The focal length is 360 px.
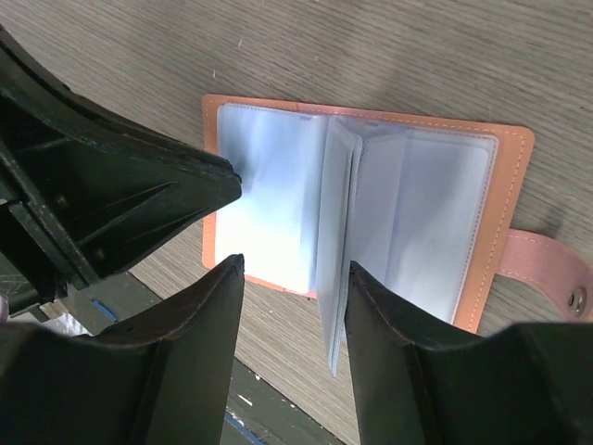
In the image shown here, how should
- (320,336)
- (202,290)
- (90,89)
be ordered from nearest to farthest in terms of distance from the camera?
(202,290)
(320,336)
(90,89)

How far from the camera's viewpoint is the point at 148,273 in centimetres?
27.9

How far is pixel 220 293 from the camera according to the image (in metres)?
0.11

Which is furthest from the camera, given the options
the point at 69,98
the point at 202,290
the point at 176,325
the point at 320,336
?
the point at 320,336

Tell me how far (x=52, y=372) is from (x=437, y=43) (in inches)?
6.16

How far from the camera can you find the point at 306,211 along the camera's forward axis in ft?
0.61

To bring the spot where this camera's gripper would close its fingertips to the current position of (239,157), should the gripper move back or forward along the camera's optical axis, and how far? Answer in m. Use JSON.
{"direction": "forward", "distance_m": 0.047}

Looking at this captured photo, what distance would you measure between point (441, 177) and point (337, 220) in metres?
0.05

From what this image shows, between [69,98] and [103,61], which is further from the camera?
[103,61]

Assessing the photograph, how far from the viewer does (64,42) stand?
0.787ft

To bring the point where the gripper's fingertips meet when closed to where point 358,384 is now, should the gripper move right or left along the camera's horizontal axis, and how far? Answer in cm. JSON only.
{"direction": "right", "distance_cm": 2.1}

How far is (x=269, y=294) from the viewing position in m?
0.23

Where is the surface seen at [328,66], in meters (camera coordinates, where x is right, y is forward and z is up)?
(0.014, 0.164, 0.071)

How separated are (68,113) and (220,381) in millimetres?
102

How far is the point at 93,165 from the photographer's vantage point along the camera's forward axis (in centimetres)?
13.6

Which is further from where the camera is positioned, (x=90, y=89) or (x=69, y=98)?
(x=90, y=89)

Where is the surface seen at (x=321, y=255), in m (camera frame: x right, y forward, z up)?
(0.012, 0.182, -0.017)

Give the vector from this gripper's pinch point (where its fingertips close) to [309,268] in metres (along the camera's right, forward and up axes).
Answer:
(0.009, 0.048, -0.007)

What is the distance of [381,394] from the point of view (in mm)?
81

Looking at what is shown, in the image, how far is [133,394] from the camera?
57mm

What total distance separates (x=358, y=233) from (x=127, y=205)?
99mm

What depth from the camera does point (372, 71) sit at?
0.16 m

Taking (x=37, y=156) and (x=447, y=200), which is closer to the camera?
(x=37, y=156)

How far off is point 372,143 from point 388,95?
0.02 meters

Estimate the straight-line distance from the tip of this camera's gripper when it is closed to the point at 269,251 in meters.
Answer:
0.06

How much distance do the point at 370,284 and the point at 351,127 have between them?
0.08m

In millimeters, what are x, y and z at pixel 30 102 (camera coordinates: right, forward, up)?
(-79, 106, 35)
